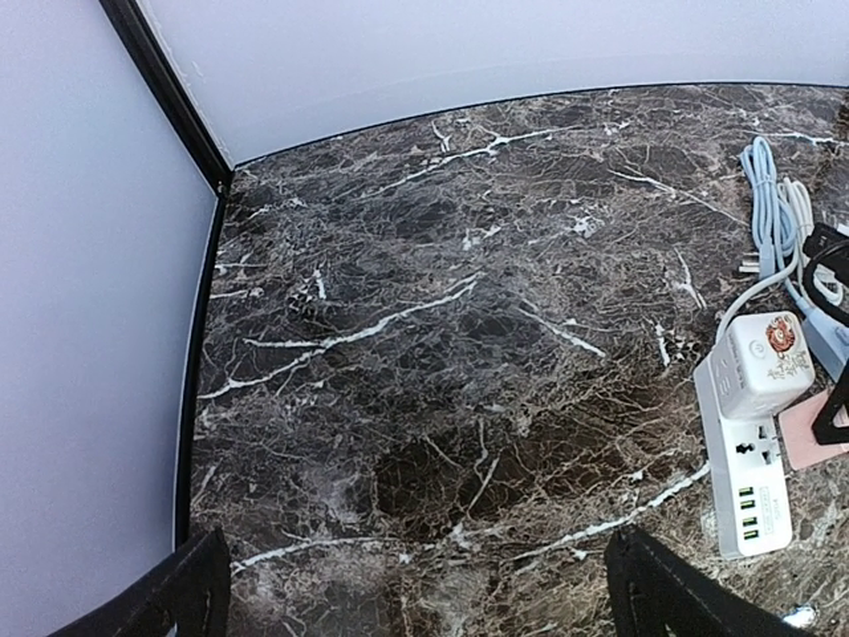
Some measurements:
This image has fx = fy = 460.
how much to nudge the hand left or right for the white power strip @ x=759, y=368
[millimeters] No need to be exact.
right 214 millimeters
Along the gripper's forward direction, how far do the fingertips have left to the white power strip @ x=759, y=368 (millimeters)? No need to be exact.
134 millimeters
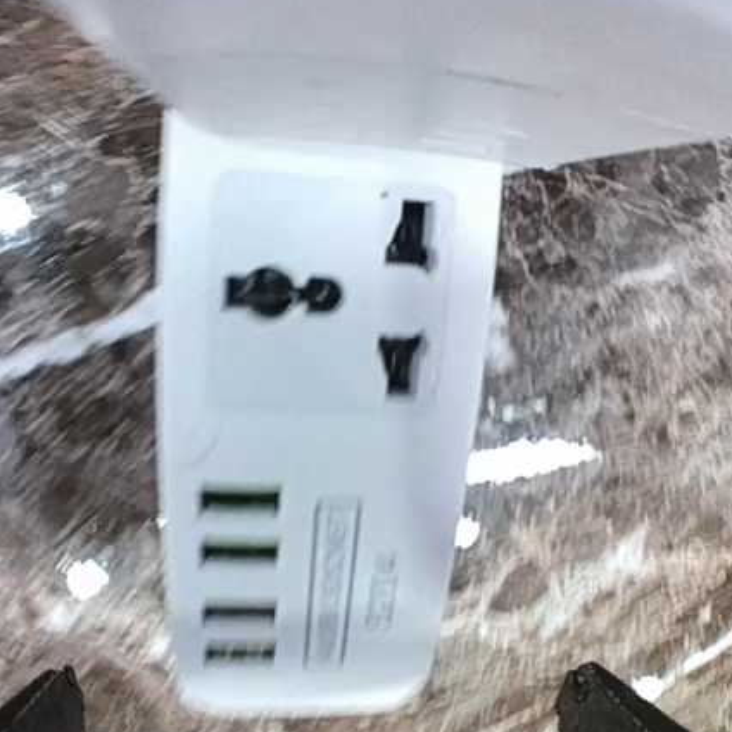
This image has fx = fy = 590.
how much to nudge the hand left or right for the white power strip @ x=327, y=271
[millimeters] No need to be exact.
left 1 millimeter
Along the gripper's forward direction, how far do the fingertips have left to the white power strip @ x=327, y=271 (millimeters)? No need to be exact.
19 millimeters
